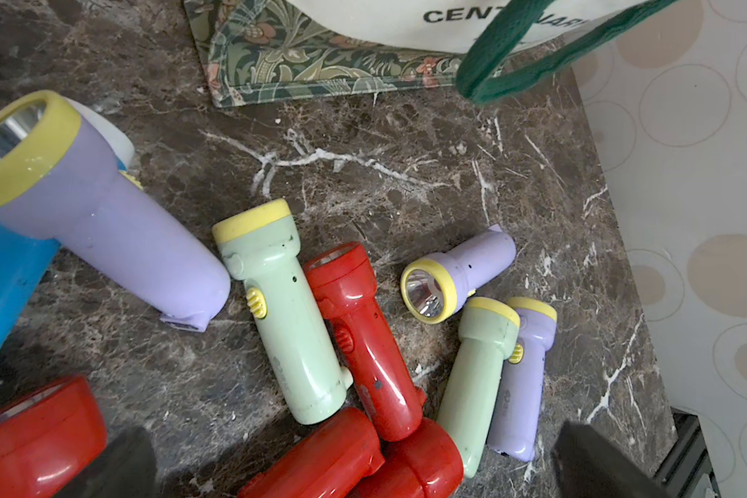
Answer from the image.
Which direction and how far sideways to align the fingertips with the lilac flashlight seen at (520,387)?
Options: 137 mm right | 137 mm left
137 mm right
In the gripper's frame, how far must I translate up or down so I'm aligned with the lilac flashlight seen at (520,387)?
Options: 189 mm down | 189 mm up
189 mm down
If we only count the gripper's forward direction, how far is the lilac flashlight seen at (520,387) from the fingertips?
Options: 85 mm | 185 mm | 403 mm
185 mm
